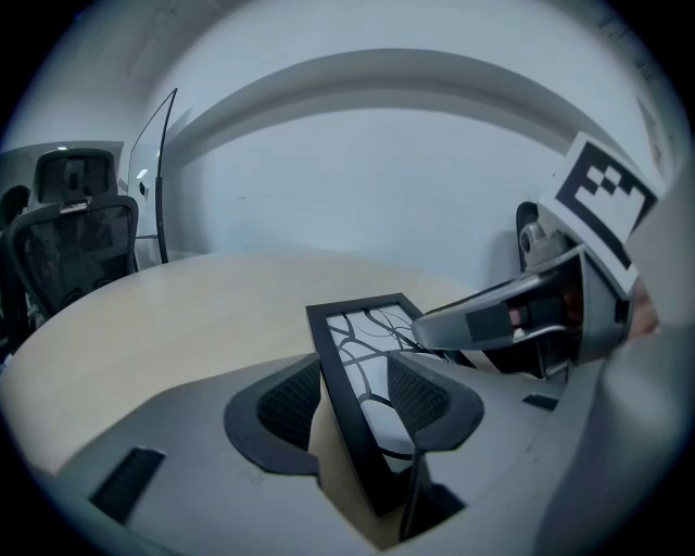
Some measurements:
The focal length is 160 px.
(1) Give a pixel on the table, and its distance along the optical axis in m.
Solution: (234, 315), 0.194 meters
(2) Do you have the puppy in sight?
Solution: no
